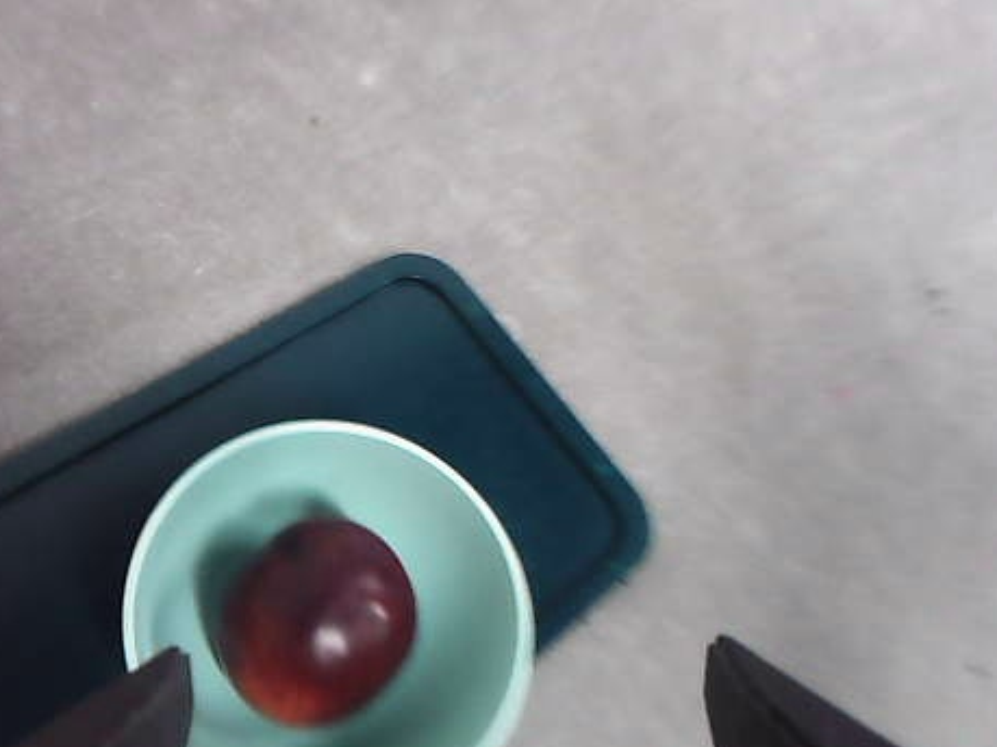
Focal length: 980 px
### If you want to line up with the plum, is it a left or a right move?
Confirmed: left.

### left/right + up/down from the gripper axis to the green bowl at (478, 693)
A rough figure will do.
You'd move 1 centimetre right and 12 centimetres down.

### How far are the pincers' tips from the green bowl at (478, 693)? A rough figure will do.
Estimated at 20 centimetres.

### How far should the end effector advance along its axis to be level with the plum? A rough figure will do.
It's 15 centimetres.

